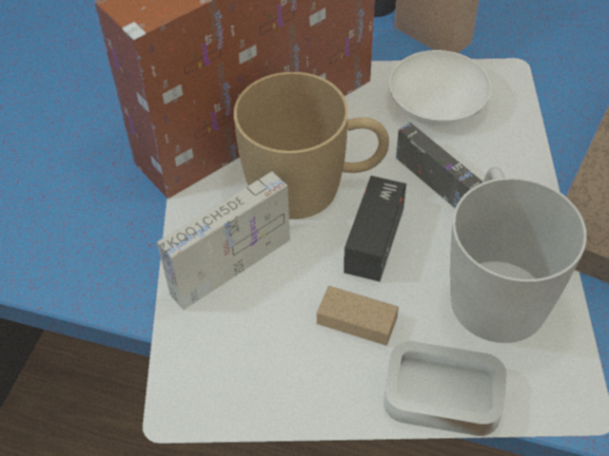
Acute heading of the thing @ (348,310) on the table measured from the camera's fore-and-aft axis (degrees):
68
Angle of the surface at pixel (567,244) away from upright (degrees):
4
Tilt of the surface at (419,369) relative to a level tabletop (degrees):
0
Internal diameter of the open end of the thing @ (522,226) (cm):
9.5
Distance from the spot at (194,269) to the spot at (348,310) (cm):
12.9
